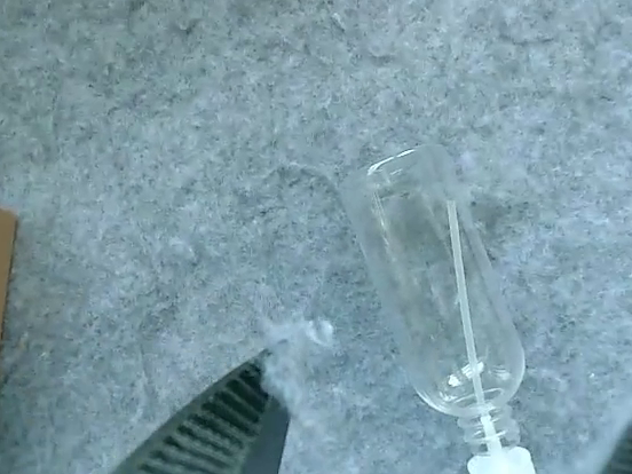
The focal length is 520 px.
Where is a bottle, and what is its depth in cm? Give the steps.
Position in the image: (461, 354)
Opposite edges: (407, 369), (514, 329)
Apparent span = sqrt((514 - 407)^2 + (369 - 329)^2) = 114 px
True span: about 4.6 cm
Distance from the camera = focal length * true span / apparent span = 520 * 4.6 / 114 = 21.0 cm
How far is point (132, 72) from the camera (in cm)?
22.8
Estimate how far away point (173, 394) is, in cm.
21.2
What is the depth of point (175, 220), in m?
0.219
